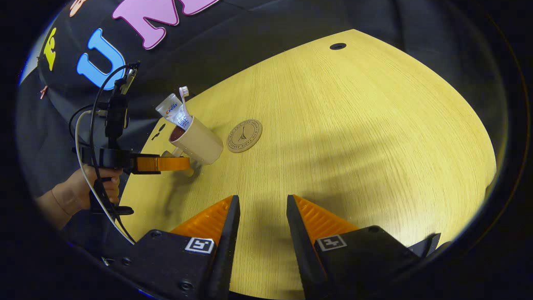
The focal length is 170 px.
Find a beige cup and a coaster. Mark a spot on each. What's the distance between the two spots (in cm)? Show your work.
Beige cup: at (195, 140), depth ≈ 31.1 cm
Coaster: at (245, 133), depth ≈ 35.0 cm
Difference across the image ≈ 9.9 cm
Depth difference = 35.0 - 31.1 = 3.9 cm
Straight-line distance = √(difference across the image² + depth difference²) = √(9.9² + 3.9²) = 10.6 cm
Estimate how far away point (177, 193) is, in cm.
33.2
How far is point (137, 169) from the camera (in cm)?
22.0
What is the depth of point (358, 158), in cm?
18.2
